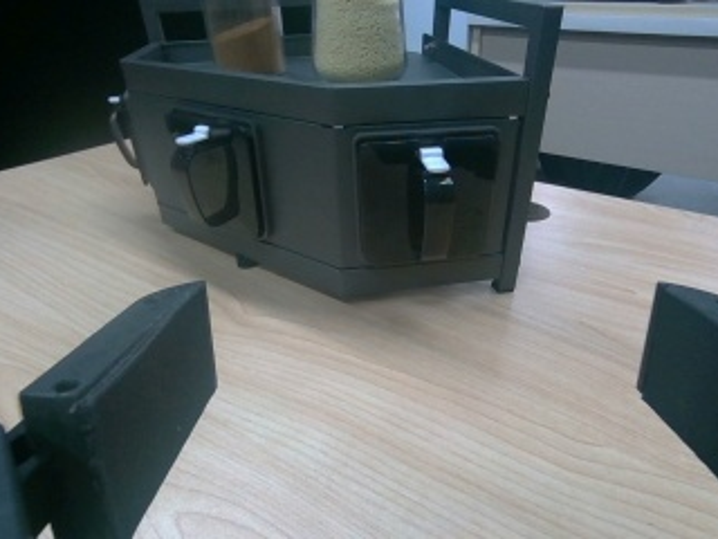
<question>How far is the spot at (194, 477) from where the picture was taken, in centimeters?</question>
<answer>22.5 centimeters or so.</answer>
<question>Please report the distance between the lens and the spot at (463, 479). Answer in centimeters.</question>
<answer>About 22.0 centimeters from the camera.</answer>
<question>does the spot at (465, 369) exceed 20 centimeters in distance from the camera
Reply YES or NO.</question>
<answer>YES</answer>
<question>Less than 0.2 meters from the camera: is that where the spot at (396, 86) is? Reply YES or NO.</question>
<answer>NO</answer>
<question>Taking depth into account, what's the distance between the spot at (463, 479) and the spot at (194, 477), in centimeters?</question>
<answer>About 12.3 centimeters, straight-line.</answer>
